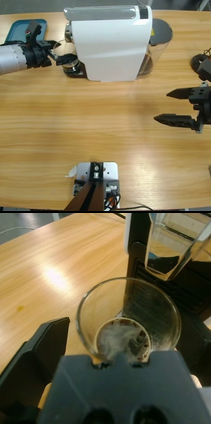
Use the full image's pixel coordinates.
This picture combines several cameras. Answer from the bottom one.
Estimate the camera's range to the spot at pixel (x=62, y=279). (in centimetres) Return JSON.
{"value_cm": 25.5}
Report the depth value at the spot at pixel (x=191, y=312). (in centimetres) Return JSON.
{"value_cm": 10.4}
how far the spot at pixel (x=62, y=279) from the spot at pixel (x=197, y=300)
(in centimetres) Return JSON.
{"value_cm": 22.7}
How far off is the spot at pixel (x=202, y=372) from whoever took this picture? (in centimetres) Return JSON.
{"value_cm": 7.3}
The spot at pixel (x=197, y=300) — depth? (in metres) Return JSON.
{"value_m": 0.094}
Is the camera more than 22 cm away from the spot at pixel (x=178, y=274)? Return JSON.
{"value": false}
